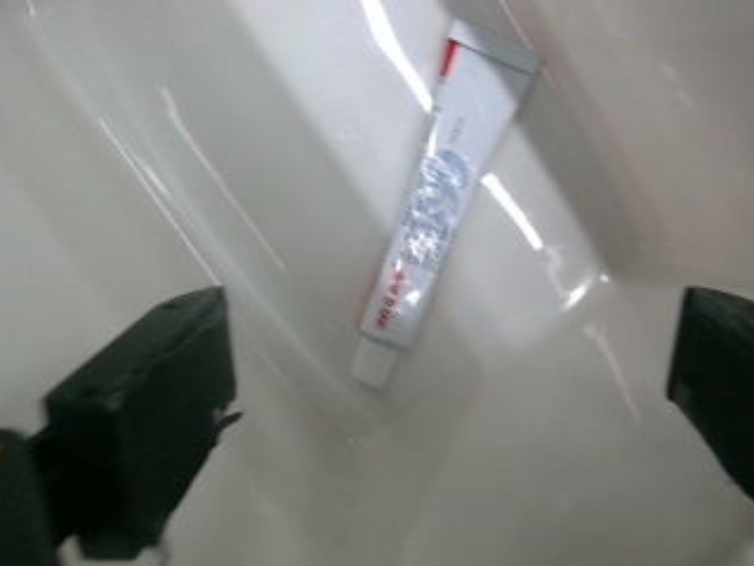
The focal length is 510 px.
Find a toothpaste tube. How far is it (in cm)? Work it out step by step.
Location: (430, 213)
Opposite edges: (381, 387), (498, 35)
Span in the image = sqrt((498 - 381)^2 + (387 - 35)^2) = 371 px
Actual span: about 14.1 cm
Distance from the camera = focal length * actual span / span in the image = 510 * 14.1 / 371 = 19.4 cm
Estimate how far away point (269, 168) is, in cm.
19.5
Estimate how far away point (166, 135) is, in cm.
19.2
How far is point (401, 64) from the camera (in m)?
0.191
